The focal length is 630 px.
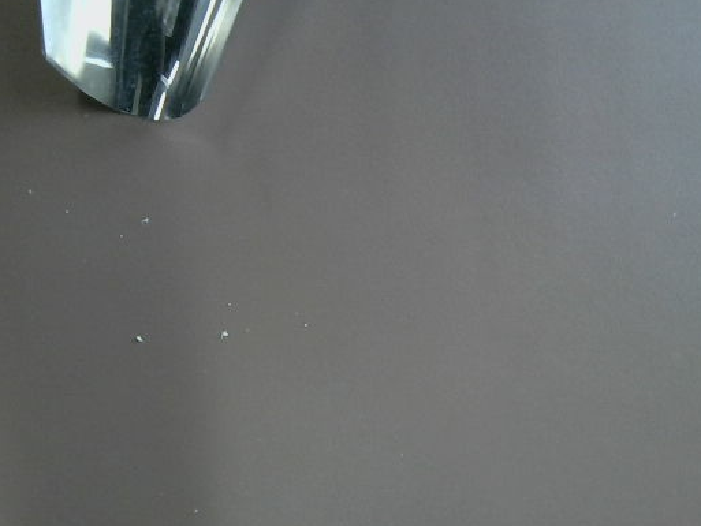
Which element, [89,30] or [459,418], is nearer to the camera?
[89,30]

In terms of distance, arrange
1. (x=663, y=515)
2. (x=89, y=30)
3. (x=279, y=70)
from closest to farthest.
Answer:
(x=89, y=30) < (x=279, y=70) < (x=663, y=515)

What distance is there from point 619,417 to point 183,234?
230 millimetres

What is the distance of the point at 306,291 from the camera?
0.990 ft

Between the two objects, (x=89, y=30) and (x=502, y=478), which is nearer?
(x=89, y=30)

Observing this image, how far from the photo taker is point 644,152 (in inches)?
11.79

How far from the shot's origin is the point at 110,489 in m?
0.308

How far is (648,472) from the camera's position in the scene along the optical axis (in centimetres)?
31.2

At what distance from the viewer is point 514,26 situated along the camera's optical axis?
29.4 centimetres

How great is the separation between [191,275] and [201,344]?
0.110 feet

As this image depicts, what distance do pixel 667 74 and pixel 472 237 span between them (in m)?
0.121

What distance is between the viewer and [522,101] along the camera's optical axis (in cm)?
29.7

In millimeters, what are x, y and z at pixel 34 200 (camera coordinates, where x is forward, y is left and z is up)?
(296, 145, 29)

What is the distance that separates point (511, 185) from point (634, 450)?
0.481ft

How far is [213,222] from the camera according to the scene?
0.298 metres

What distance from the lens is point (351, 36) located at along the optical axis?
0.293m

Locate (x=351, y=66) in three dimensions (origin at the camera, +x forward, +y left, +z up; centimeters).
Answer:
(29.4, -0.1, 9.1)

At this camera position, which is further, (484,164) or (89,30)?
(484,164)

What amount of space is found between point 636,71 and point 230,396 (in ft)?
0.815

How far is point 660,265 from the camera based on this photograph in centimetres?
30.4

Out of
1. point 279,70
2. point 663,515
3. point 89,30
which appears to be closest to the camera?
point 89,30

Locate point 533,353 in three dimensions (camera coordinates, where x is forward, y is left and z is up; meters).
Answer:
(0.306, -0.090, -0.044)

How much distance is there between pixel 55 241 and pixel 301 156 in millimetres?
121
